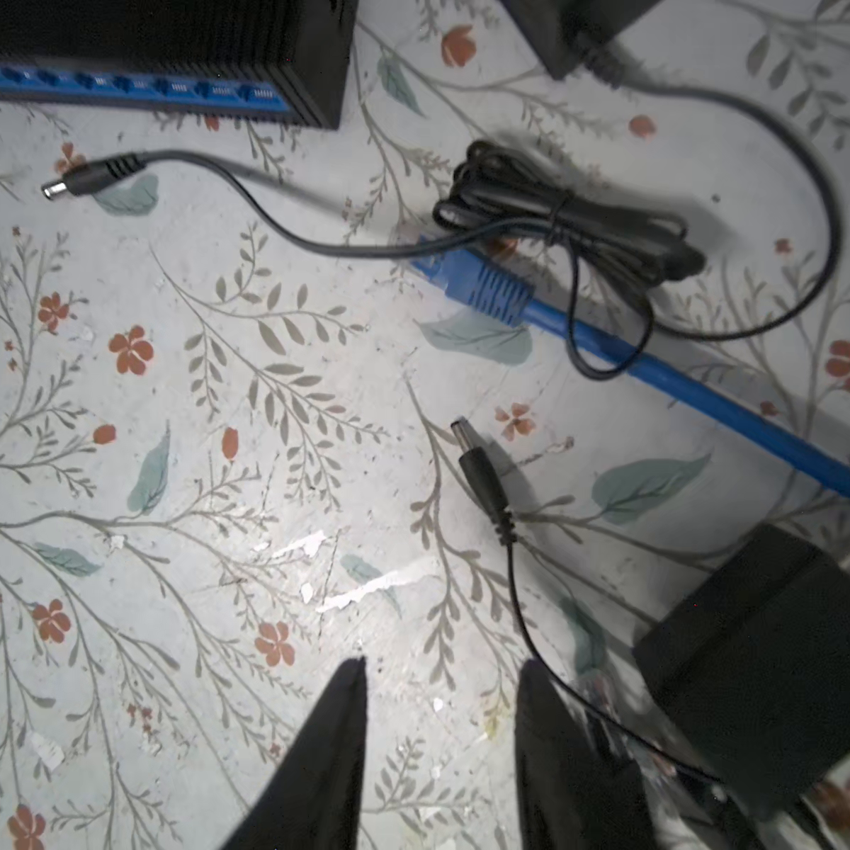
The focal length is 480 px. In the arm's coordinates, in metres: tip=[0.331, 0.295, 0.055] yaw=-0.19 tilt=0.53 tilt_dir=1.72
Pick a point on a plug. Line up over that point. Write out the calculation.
Plug: pixel (478, 472)
Where the gripper would land: (467, 601)
Offset right in the image ≈ 0.004 m
Offset up in the image ≈ 0.036 m
Image right, in the arm's axes = (cos(yaw), sin(yaw)) = (cos(-0.19), sin(-0.19)) = (0.982, -0.189)
Image up, in the arm's axes = (-sin(yaw), cos(yaw)) = (0.189, 0.982)
Move = offset right * image right + offset up * image up = 0.004 * (0.982, -0.189) + 0.036 * (0.189, 0.982) = (0.011, 0.035) m
Goal = tip + move = (0.331, 0.295) + (0.011, 0.035) = (0.342, 0.330) m
Distance to move = sqrt(0.011^2 + 0.035^2) = 0.037 m
Lined up before the move (within 0.02 m)? 0.037 >= 0.02, so no
